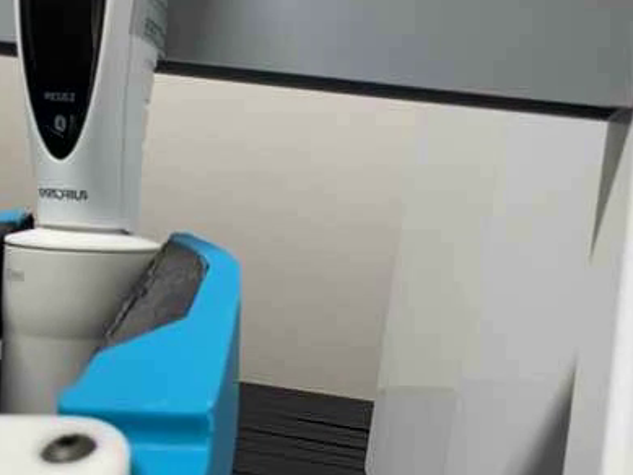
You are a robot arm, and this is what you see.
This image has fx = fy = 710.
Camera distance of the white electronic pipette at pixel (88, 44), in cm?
12.0 centimeters

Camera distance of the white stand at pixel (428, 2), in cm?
18.1 centimeters

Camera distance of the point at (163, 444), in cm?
7.4 centimeters

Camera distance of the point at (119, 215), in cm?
12.6 centimeters

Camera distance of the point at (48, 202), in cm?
12.4 centimeters

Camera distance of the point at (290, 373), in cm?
85.0 centimeters

